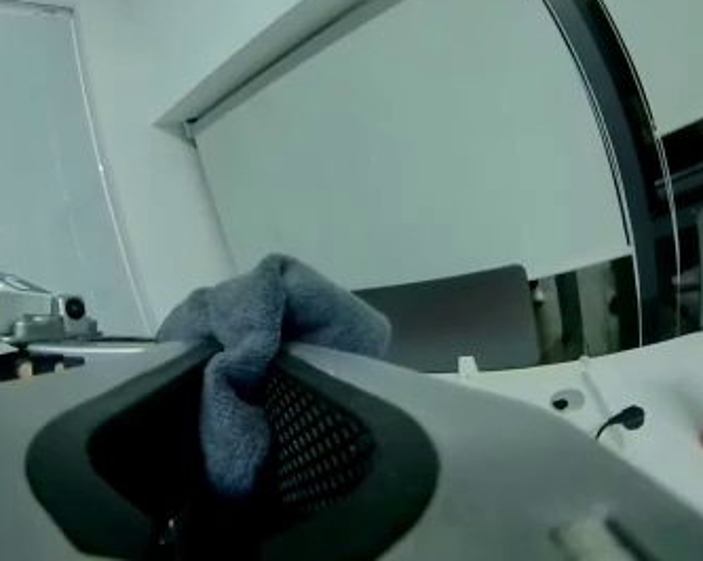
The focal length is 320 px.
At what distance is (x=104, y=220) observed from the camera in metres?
0.853

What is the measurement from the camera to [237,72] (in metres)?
0.845

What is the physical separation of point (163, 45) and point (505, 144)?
47.01 inches

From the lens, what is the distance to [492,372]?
0.759 metres

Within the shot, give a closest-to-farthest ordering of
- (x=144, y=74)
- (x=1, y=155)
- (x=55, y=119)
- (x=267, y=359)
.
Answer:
(x=267, y=359)
(x=1, y=155)
(x=55, y=119)
(x=144, y=74)

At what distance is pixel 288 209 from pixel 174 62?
703 mm

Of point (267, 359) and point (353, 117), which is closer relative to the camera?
point (267, 359)

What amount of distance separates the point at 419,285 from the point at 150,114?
1148 mm

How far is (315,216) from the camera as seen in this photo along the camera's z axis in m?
1.001

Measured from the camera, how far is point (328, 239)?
1.013 m

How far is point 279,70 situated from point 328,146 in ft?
1.016

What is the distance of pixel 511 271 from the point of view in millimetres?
651

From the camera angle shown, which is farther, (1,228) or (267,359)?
(1,228)

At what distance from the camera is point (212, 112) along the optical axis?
3.379ft

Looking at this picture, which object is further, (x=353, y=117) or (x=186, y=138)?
(x=186, y=138)

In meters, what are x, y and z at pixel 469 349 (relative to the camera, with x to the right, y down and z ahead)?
(0.265, 0.158, 0.762)

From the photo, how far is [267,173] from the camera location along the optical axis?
1.024m

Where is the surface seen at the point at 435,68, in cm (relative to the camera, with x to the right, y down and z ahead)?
(23.8, -49.5, 68.9)

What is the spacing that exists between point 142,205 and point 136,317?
409mm

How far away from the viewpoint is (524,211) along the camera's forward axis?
2.472ft

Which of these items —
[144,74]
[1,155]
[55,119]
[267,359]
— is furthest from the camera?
[144,74]

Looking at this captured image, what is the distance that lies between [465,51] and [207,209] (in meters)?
1.063

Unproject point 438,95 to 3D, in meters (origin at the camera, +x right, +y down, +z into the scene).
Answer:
(0.237, -0.432, 0.717)
